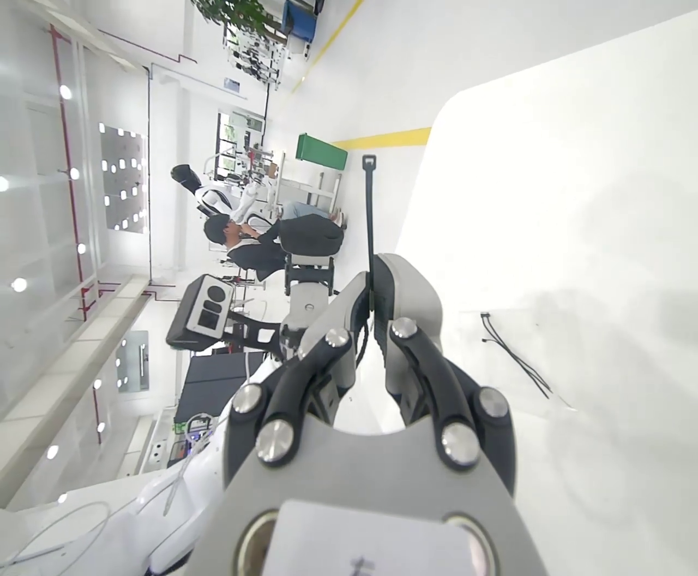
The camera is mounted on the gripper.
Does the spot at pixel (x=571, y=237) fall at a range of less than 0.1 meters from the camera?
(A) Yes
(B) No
B
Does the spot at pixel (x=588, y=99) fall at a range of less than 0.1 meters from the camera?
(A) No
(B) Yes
A
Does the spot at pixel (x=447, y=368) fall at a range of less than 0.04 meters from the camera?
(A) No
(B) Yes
A
